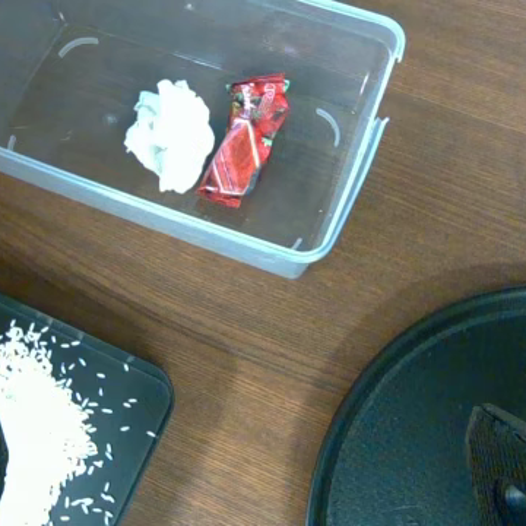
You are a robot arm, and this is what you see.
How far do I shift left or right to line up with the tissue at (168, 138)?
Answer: 5.5 cm to the left
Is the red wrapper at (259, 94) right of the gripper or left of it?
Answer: right
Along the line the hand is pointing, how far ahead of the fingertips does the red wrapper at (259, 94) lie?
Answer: 34.5 cm
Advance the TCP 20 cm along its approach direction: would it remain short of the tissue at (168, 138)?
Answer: yes
